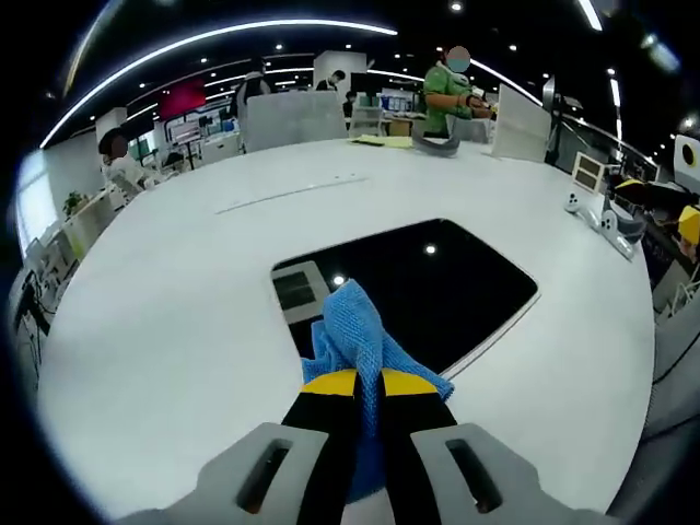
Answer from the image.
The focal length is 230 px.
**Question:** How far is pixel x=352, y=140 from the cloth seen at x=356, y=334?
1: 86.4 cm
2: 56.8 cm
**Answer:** 1

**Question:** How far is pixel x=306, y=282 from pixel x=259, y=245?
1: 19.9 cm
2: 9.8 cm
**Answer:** 2

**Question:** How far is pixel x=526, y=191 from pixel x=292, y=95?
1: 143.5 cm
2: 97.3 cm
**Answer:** 2

